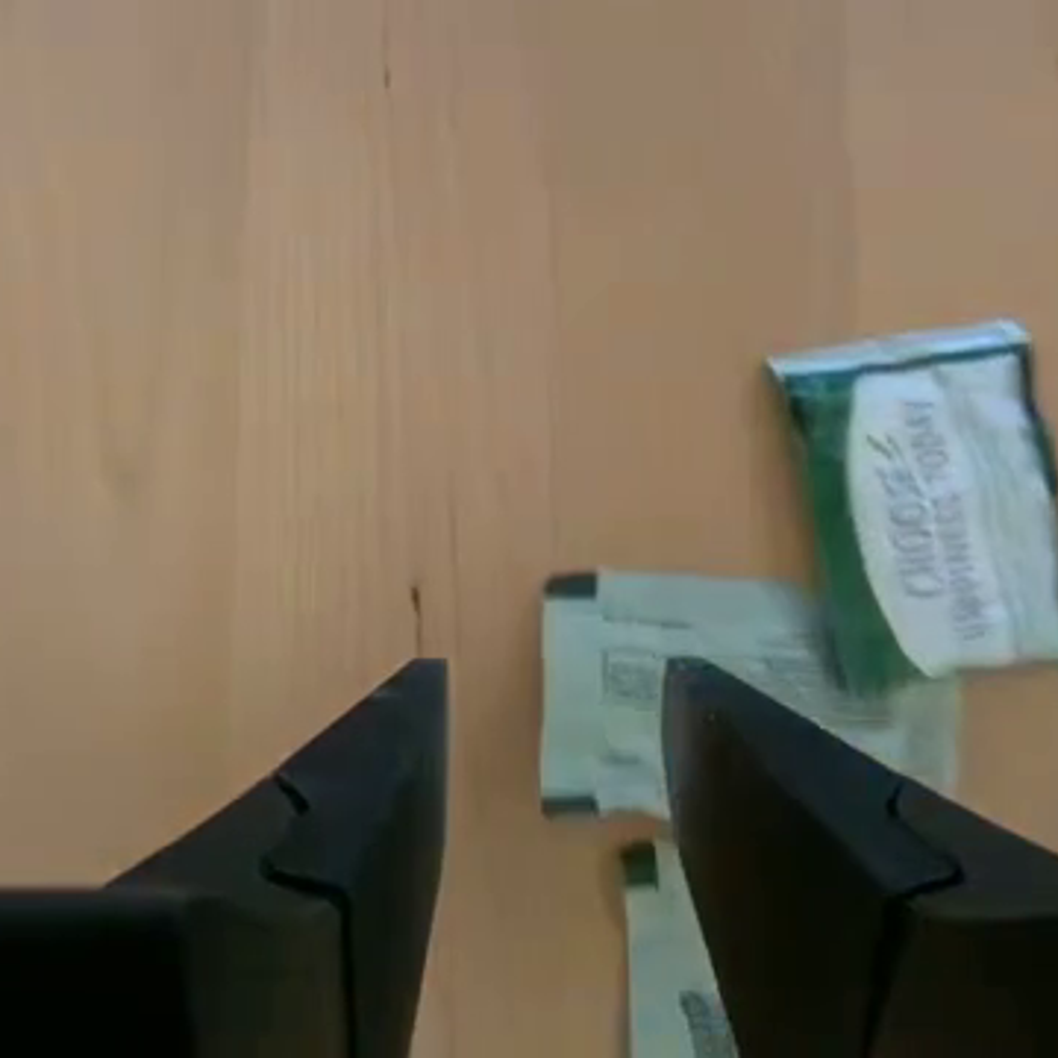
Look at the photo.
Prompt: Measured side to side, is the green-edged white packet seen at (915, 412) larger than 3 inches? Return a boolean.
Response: false

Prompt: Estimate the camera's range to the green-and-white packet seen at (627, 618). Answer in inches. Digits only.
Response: 5.4

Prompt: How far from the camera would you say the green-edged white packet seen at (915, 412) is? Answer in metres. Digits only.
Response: 0.139

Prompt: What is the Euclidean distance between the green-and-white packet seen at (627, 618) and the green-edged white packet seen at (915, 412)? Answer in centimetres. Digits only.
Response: 5.2

